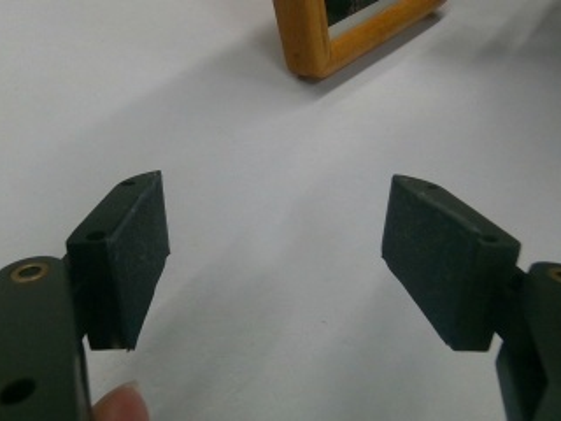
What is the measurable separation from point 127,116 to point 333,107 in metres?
0.097

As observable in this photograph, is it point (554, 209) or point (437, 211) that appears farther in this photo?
point (554, 209)

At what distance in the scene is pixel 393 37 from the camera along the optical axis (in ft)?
0.731

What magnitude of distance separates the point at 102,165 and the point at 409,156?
13.2cm

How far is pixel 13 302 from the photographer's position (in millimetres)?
60

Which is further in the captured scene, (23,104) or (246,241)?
(23,104)

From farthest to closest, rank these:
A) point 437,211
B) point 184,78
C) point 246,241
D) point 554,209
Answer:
point 184,78
point 554,209
point 246,241
point 437,211

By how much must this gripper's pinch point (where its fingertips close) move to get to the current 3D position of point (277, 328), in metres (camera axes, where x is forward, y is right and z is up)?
(0.016, 0.003, -0.043)

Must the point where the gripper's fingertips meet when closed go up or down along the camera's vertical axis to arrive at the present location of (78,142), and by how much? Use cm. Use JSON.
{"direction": "up", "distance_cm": 2.4}

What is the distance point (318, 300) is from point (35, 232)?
10.4cm

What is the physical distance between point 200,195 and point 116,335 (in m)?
0.079

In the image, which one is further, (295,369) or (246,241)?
(246,241)

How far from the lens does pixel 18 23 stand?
19.7cm

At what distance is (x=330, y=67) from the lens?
190 mm

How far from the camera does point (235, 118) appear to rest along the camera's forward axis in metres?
0.175

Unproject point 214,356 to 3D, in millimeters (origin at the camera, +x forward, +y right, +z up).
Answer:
(116, -20, -45)

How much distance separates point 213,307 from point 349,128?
103mm

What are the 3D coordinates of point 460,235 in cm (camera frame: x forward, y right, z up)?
(7.8, 3.5, -0.5)

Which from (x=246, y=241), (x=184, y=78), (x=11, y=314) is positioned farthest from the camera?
(x=184, y=78)

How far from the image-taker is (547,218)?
0.531 feet

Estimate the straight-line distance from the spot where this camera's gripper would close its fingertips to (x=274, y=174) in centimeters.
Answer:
5.2

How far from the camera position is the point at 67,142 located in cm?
15.6

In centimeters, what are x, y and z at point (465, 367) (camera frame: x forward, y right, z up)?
(12.4, 5.8, -5.0)

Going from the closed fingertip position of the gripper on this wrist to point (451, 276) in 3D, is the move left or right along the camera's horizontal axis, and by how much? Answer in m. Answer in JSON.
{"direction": "right", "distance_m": 0.038}

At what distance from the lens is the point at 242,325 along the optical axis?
0.123 metres

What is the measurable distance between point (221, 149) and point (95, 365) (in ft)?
0.312

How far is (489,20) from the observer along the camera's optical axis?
241 millimetres
